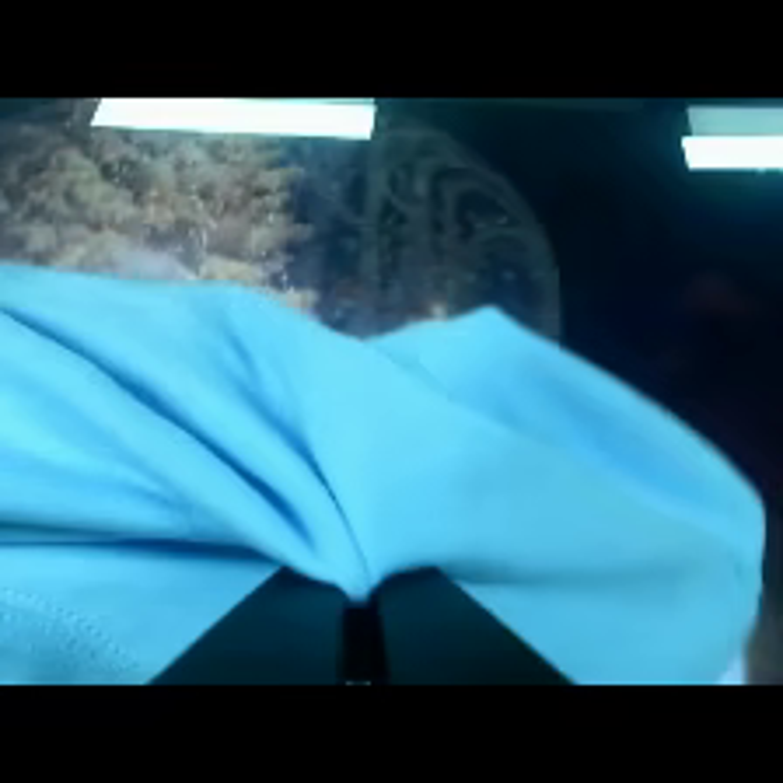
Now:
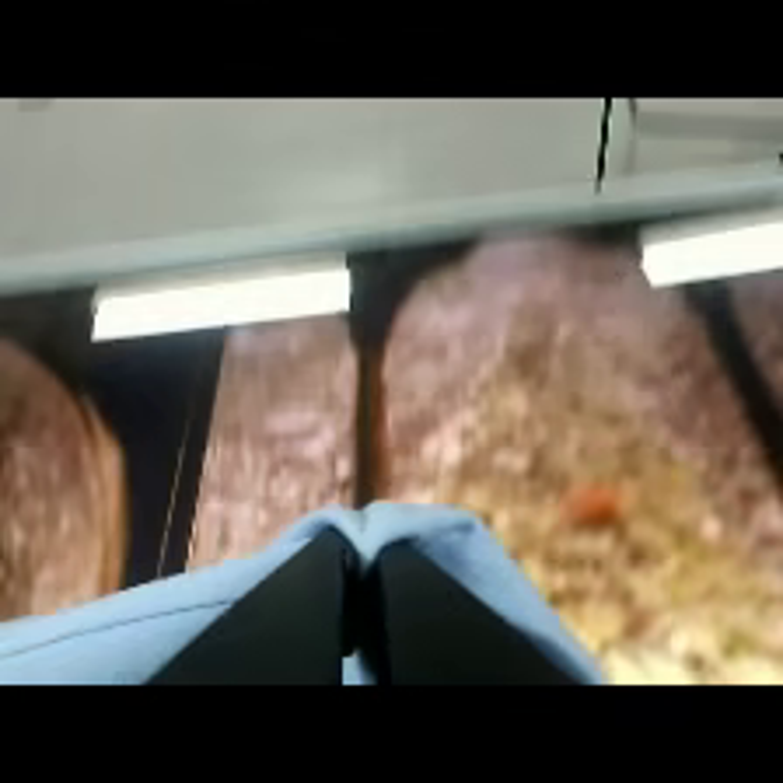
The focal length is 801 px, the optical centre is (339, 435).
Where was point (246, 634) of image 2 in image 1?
on the gripper
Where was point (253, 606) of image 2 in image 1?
on the gripper
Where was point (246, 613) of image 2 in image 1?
on the gripper
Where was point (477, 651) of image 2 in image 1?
on the gripper
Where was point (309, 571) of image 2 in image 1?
on the gripper
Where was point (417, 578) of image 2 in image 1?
on the gripper
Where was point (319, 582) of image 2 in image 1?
on the gripper
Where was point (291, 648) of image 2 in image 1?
on the gripper
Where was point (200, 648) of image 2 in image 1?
on the gripper
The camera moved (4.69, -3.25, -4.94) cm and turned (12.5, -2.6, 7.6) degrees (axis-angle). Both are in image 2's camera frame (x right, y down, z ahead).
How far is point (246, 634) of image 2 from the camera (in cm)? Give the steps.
Match in image 1: it moves with the camera, so can't triangulate
Depth ≈ 11.0 cm
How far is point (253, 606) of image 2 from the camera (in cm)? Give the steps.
Match in image 1: it moves with the camera, so can't triangulate
Depth ≈ 12.0 cm
